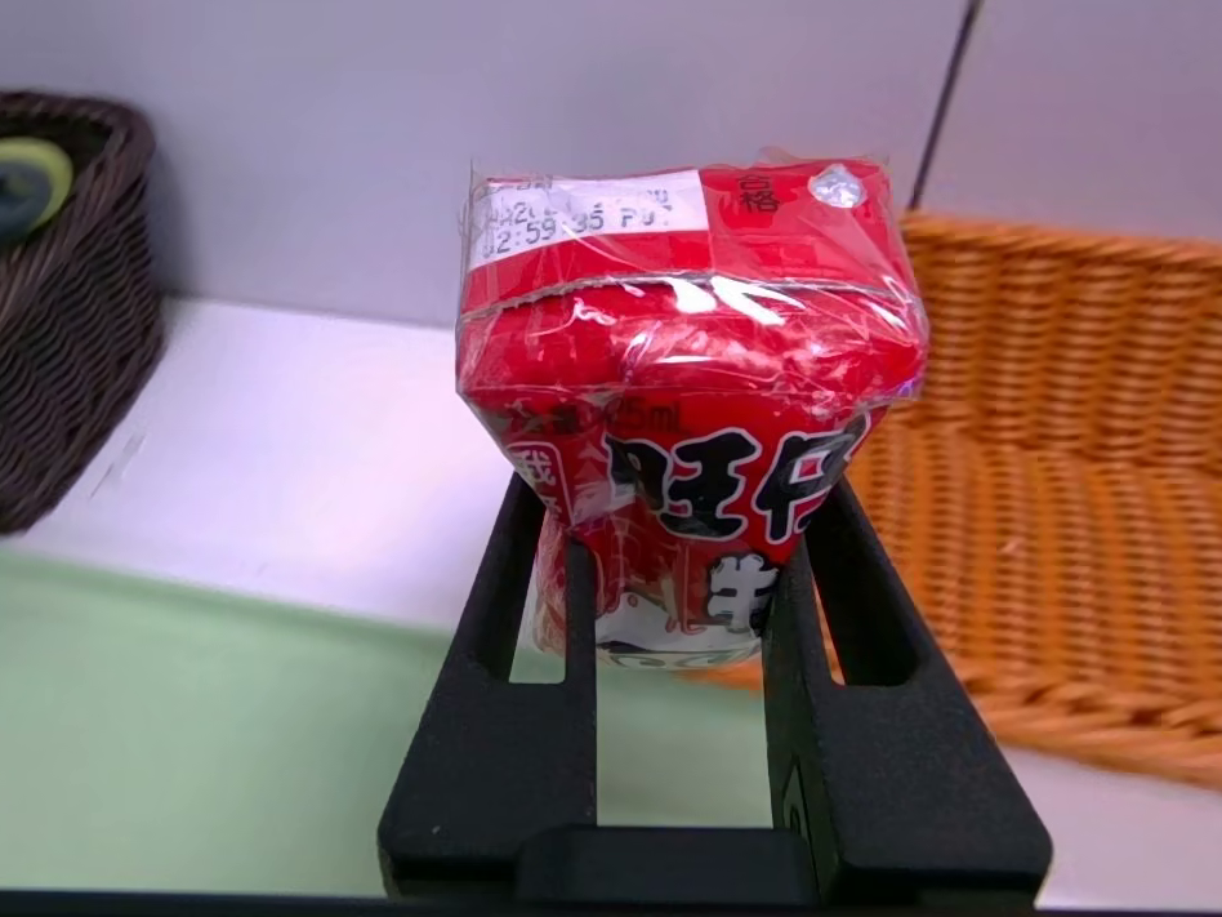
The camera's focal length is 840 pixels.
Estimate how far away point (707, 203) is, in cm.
8.8
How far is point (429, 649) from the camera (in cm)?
29.7
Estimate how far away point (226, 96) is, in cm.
34.3
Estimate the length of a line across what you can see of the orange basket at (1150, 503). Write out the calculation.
Actual size ≈ 18.1 cm
Edges: (1117, 768), (1169, 240)
Size in the image = sqrt((1169 - 1117)^2 + (768 - 240)^2) = 531 px
